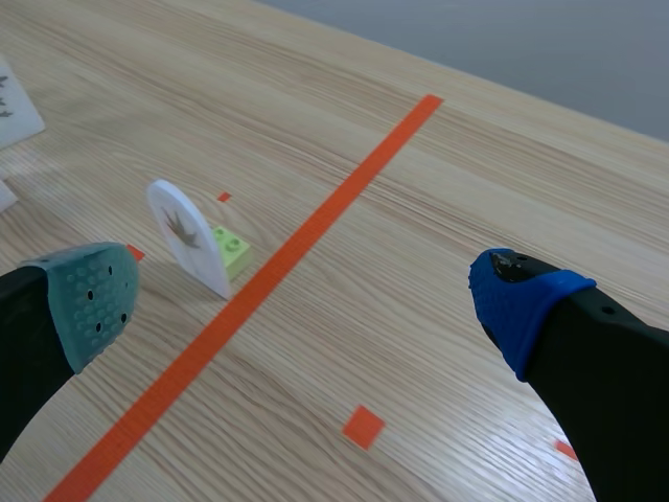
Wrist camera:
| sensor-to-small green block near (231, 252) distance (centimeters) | 30.7 |
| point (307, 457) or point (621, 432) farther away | point (307, 457) |
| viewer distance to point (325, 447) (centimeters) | 23.6 |
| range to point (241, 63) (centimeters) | 46.7 |
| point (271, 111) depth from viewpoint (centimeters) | 41.7 |
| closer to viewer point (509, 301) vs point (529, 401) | point (509, 301) |
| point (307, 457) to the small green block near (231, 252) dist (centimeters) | 15.2 |
